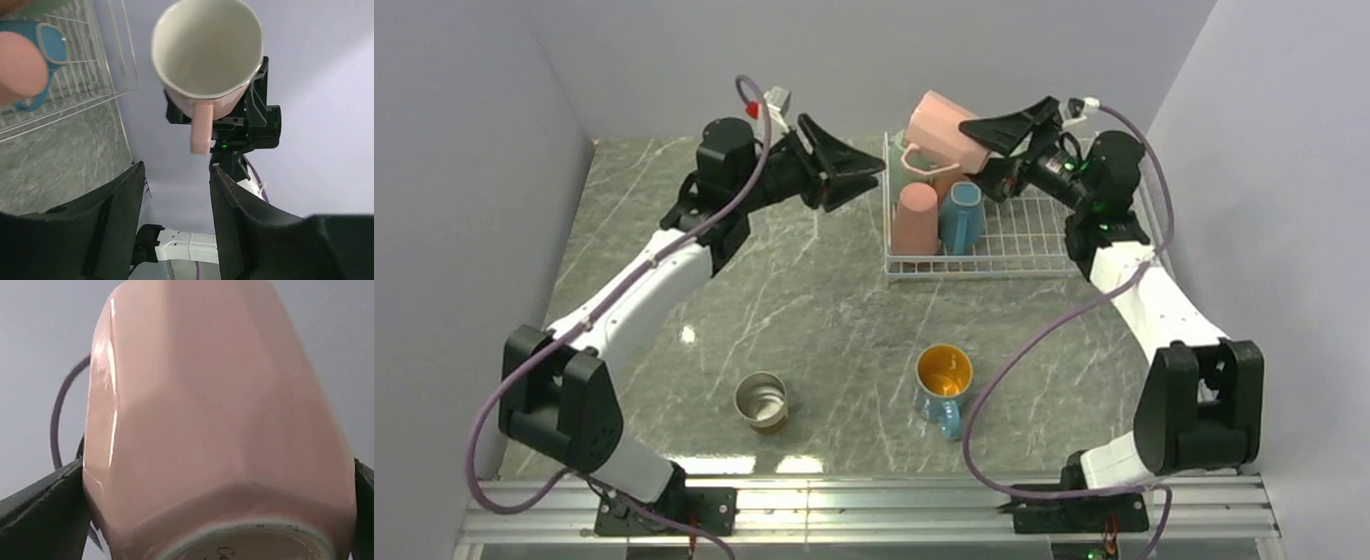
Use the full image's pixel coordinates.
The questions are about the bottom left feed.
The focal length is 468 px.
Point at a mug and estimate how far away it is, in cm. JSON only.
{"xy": [214, 450], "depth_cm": 10.8}
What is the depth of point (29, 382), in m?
0.832
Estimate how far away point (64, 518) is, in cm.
12.2
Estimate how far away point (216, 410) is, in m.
0.114
